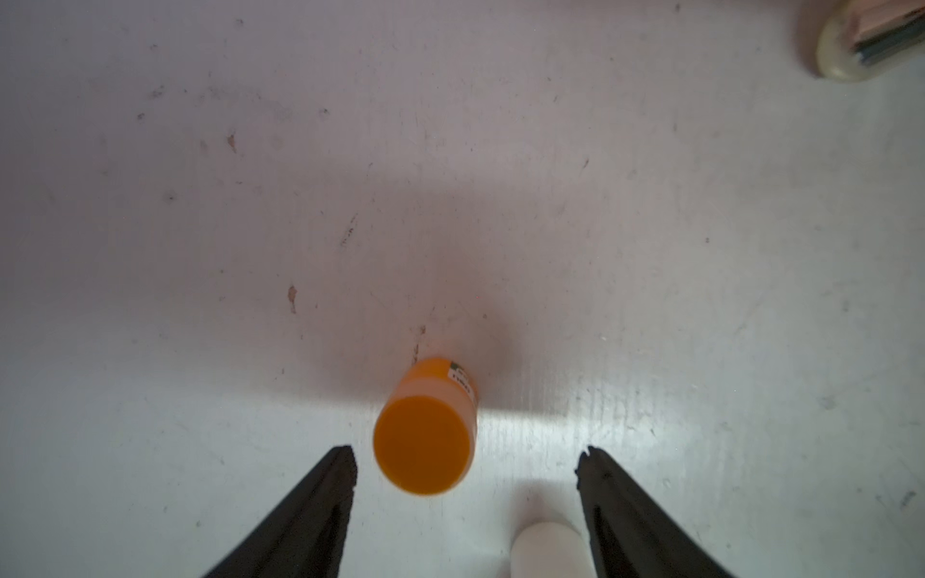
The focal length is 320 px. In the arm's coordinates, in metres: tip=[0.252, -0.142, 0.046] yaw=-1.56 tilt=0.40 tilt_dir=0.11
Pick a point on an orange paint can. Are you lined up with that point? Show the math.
Orange paint can: pixel (425, 426)
Going straight down, the gripper lands at: (466, 449)
Error right in the picture ≈ -0.013 m
Error up in the picture ≈ 0.006 m
Picture right, in the arm's axes = (cos(yaw), sin(yaw)) = (cos(-1.56), sin(-1.56)) = (0.011, -1.000)
Picture up, in the arm's axes = (-sin(yaw), cos(yaw)) = (1.000, 0.011)
Move = error right × picture right + error up × picture up = -0.013 × (0.011, -1.000) + 0.006 × (1.000, 0.011) = (0.006, 0.013) m
Target = tip + move = (0.252, -0.142) + (0.006, 0.013) = (0.258, -0.129) m
Length of the move = √(0.006² + 0.013²) = 0.014 m
Lined up (within 0.02 m)? 0.014 < 0.02, so yes
